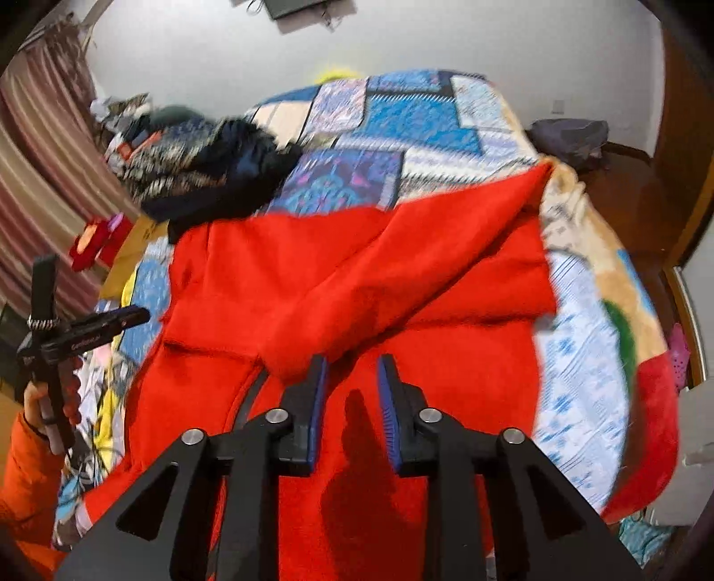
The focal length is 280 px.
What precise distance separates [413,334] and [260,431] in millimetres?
118

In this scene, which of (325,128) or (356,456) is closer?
(356,456)

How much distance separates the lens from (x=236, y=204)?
0.408 m

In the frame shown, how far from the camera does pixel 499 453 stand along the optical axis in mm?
60

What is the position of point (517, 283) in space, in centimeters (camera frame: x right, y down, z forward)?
(10.4, -0.8, 14.6)

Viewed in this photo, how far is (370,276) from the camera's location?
0.165m

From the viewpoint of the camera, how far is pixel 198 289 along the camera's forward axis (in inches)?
11.20

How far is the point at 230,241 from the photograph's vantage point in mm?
310

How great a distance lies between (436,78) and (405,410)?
80.6 cm

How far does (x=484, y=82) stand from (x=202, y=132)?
0.722 m

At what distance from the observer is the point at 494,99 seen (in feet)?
1.618

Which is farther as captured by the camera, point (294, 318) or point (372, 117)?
point (372, 117)

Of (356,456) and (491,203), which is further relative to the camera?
(491,203)

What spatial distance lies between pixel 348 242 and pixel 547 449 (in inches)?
8.94

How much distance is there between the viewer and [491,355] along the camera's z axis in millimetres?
140

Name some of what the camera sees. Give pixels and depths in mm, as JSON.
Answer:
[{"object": "patchwork quilt", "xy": [402, 116], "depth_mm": 529}, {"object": "dark zip", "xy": [250, 393], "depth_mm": 180}]

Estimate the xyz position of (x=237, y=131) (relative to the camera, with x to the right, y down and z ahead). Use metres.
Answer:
(-0.177, -0.262, 0.357)

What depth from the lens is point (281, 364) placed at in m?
0.165
